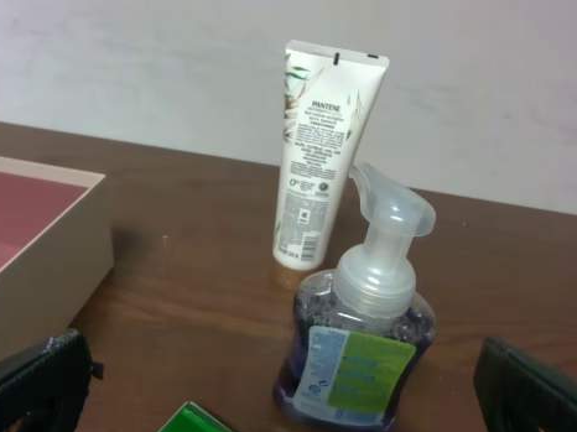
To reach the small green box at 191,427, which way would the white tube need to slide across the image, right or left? left
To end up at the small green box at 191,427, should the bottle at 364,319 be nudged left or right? left
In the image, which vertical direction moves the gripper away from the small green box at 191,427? up
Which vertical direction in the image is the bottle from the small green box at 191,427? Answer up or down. up
